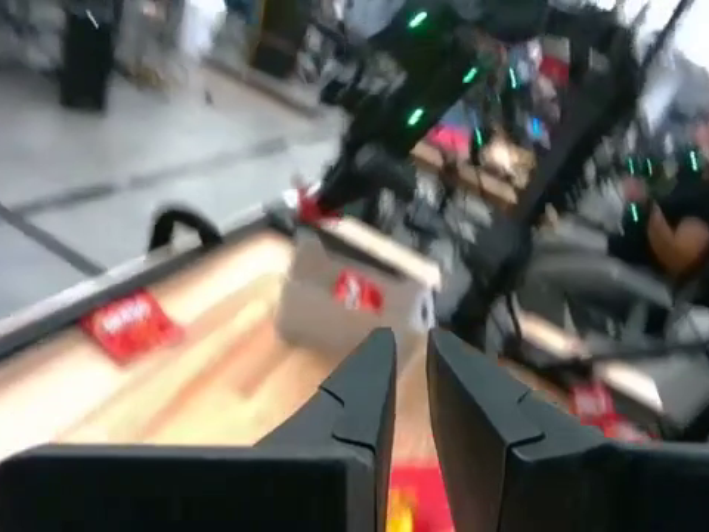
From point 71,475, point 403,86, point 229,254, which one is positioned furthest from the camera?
point 229,254

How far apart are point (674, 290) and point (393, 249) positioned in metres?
1.399

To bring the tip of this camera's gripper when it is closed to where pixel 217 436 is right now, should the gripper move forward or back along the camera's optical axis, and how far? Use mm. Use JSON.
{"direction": "forward", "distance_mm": 336}

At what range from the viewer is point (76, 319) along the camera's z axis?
0.491 m

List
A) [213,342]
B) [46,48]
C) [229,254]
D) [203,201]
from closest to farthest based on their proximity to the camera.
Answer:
[213,342], [229,254], [203,201], [46,48]

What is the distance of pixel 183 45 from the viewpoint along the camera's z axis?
4872mm

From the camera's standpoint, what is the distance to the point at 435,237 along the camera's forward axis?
279.6 cm

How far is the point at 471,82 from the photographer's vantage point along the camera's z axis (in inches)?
16.87

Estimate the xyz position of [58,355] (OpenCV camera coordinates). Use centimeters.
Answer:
(-27.9, 8.4, 45.6)

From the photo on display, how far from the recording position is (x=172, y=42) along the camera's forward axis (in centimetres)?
484.2

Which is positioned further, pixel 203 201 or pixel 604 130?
pixel 203 201

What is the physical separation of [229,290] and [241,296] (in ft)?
0.059

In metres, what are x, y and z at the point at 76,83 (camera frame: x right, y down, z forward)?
(-1.679, -1.101, 2.930)

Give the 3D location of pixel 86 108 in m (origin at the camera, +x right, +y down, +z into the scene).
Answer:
(-1.670, -0.981, 3.025)

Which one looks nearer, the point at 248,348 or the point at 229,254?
the point at 248,348

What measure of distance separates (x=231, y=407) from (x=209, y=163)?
2837 millimetres

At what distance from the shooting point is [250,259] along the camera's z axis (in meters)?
0.714

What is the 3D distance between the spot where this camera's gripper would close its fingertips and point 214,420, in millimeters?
400

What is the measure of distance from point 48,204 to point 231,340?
6.505 ft

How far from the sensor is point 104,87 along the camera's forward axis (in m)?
2.996

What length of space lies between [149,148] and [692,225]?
2.821 meters

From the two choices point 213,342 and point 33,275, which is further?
point 33,275

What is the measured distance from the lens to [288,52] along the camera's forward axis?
5217mm

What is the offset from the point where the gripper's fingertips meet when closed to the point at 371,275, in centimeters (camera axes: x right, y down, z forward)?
(1.1, -0.6, 57.8)

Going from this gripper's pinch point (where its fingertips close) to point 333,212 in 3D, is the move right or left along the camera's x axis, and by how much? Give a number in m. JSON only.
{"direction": "left", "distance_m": 0.036}

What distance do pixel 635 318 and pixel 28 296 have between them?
2.154 metres

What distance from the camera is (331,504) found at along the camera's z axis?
0.035m
